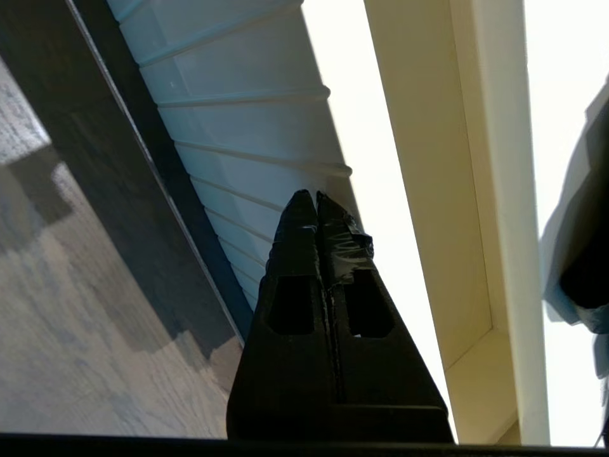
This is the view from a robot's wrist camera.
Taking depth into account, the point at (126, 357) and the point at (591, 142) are 20.8 in apart.
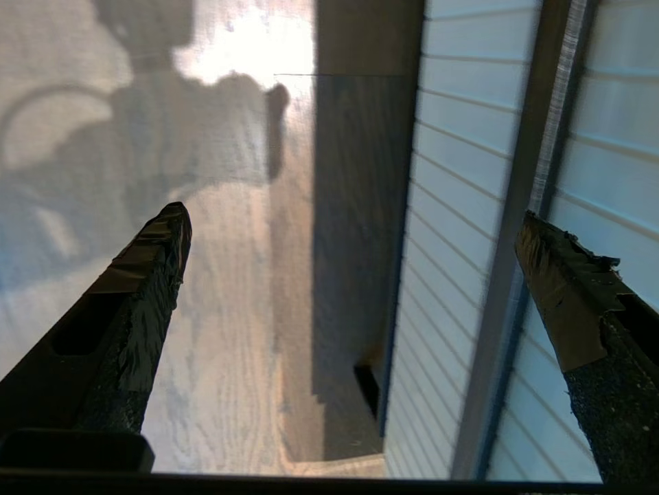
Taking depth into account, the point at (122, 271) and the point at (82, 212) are 13.8 in apart.
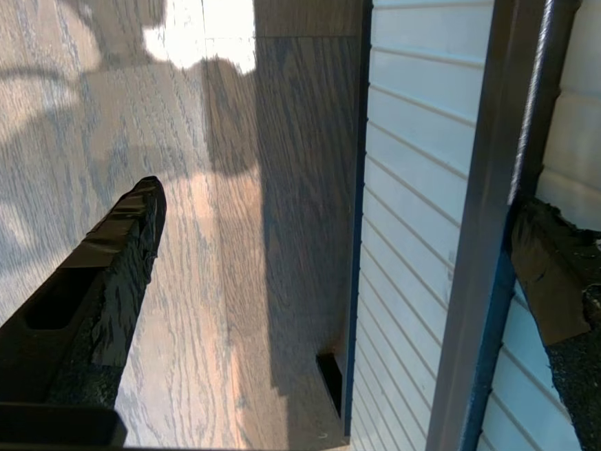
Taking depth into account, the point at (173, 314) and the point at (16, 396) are 15.2 in apart.
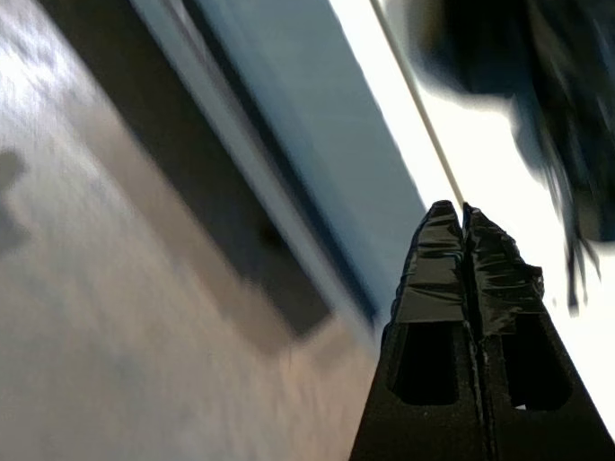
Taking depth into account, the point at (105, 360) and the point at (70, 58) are 12.4 in apart.
